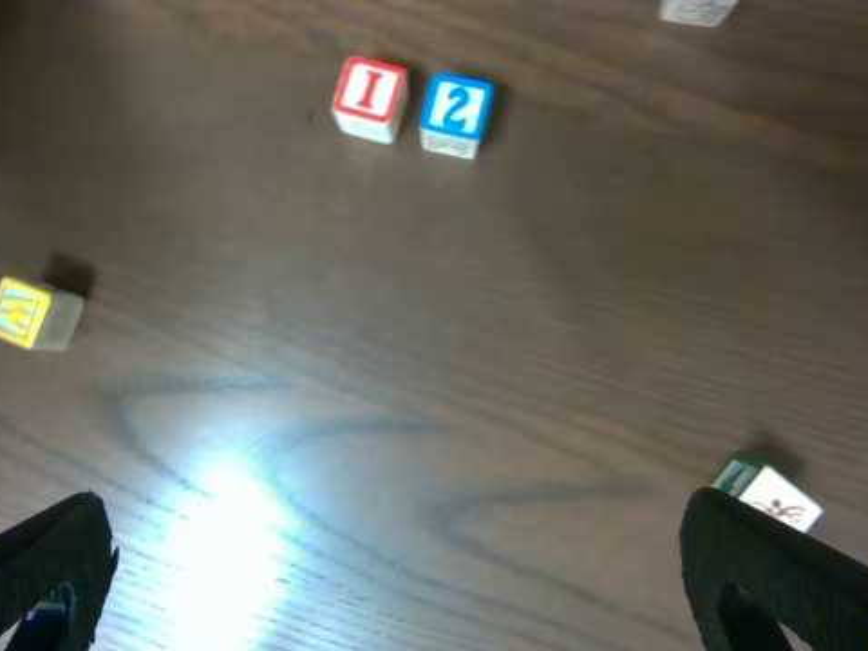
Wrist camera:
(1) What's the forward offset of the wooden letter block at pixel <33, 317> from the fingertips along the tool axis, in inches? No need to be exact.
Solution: 8 in.
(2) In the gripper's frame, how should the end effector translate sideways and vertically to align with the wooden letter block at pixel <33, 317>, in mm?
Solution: Left: 183 mm, down: 50 mm.
